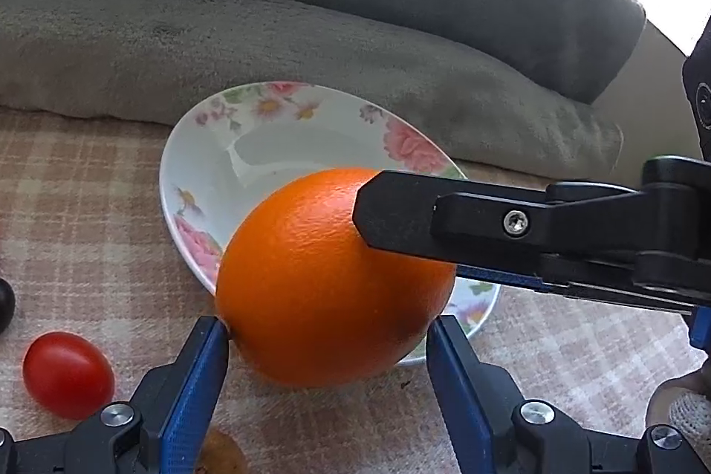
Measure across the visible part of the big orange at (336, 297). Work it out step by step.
Real span: about 5.5 cm
Endpoints: (259, 205), (392, 364)
Span in the image = sqrt((392 - 259)^2 + (364 - 205)^2) = 207 px
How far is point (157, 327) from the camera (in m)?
0.176
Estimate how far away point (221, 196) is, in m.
0.217
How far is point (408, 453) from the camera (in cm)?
17.6
